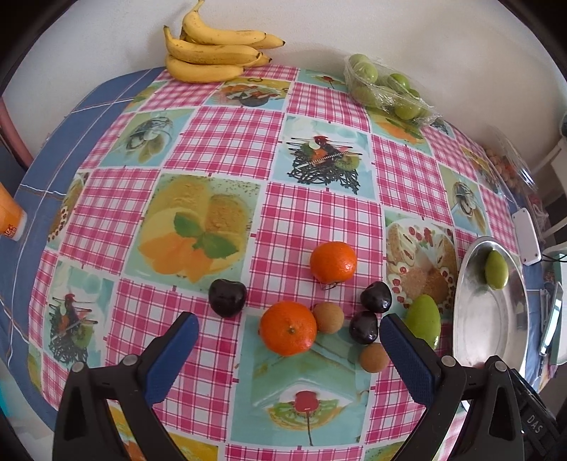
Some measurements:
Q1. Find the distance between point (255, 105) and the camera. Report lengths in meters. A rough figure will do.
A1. 0.25m.

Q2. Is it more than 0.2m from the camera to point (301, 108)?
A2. Yes.

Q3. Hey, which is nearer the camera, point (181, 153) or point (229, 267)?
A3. Point (229, 267).

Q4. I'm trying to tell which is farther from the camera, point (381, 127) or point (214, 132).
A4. Point (381, 127).

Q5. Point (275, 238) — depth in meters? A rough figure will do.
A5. 0.19m.

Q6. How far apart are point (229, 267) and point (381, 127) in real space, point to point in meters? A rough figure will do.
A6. 0.29m.

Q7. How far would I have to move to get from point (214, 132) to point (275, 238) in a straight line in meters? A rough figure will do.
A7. 0.16m.

